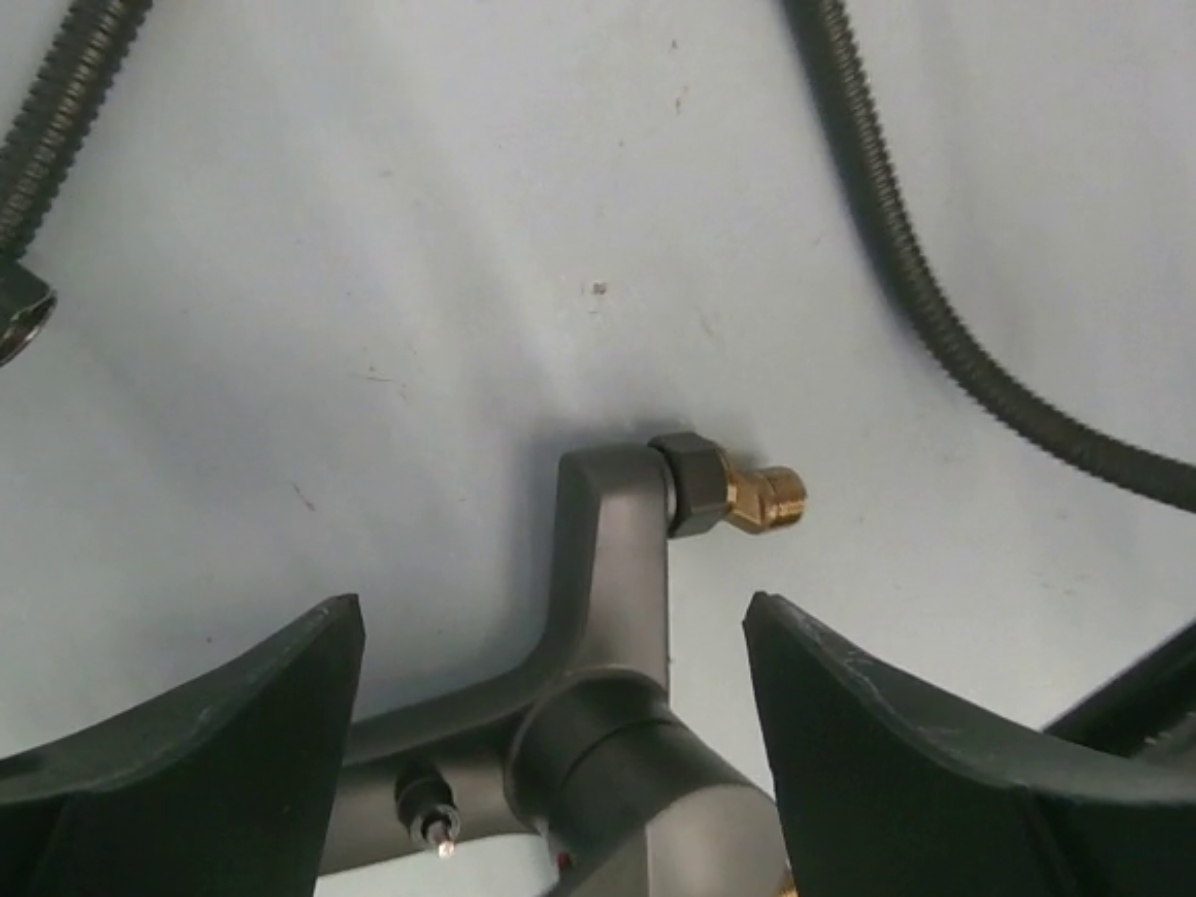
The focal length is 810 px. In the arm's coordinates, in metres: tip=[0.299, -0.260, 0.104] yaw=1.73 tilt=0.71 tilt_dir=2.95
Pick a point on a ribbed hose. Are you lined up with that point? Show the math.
Ribbed hose: pixel (1, 225)
Where the gripper would land, going straight down: (467, 492)
Gap right in the picture ≈ -0.108 m
Gap up in the picture ≈ 0.073 m
Picture right, in the arm's axes = (cos(yaw), sin(yaw)) = (cos(1.73), sin(1.73)) = (-0.159, 0.987)
Picture up, in the arm's axes = (-sin(yaw), cos(yaw)) = (-0.987, -0.159)
Move = gap right × picture right + gap up × picture up = -0.108 × (-0.159, 0.987) + 0.073 × (-0.987, -0.159) = (-0.055, -0.118) m
New position = tip + move = (0.299, -0.260) + (-0.055, -0.118) = (0.244, -0.378) m
Distance to move = √((-0.055)² + (-0.118)²) = 0.130 m
Lined up (within 0.02 m)? 0.130 ≥ 0.02, so no
